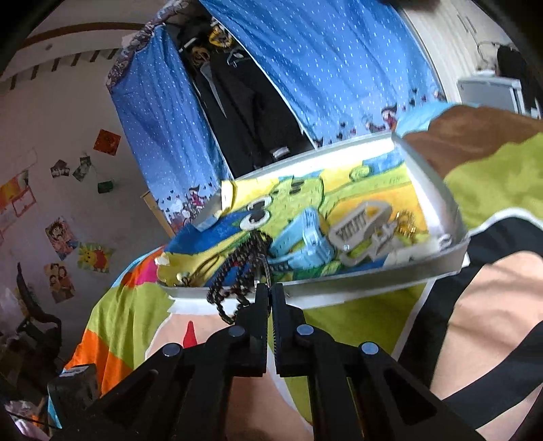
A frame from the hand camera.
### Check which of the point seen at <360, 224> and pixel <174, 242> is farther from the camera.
pixel <174, 242>

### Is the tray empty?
No, there are several items in it.

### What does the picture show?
A gripper reaches towards a tray of small items resting on a colourful patterned cloth in a room with blue curtains.

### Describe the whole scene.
A pale grey tray with a colourful lining sits on a boldly patterned cloth and holds several small items, with a dark brown, twisted-looking one near the gripper. Blue curtains with patterned edges and a dark garment hang behind it. Pictures are stuck to the pale wall on the left, and the black gripper comes up from the bottom.

